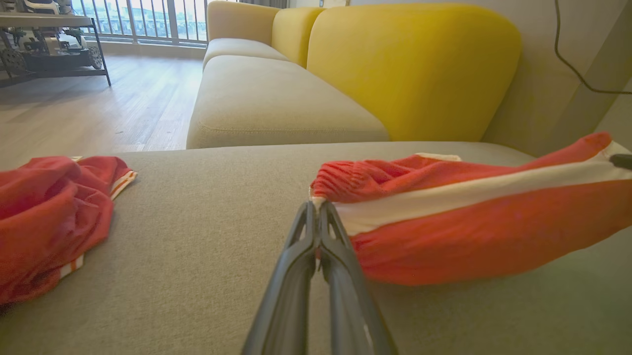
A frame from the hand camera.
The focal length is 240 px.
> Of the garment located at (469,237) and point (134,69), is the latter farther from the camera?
Yes.
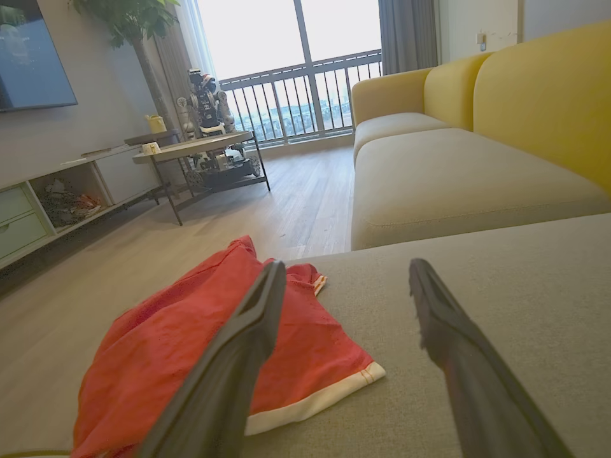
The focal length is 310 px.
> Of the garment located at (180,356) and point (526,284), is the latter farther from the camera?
Yes.
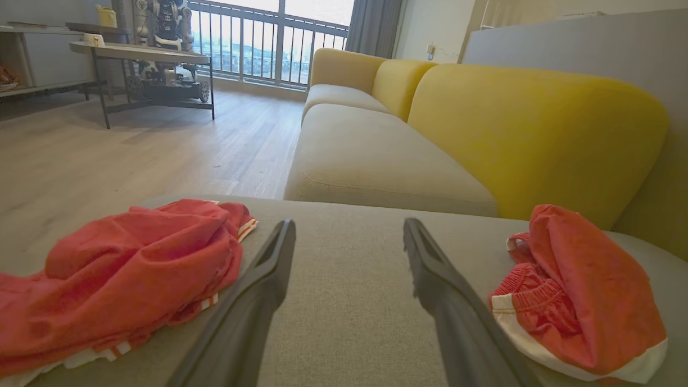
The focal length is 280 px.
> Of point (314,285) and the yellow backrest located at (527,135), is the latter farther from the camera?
Yes.
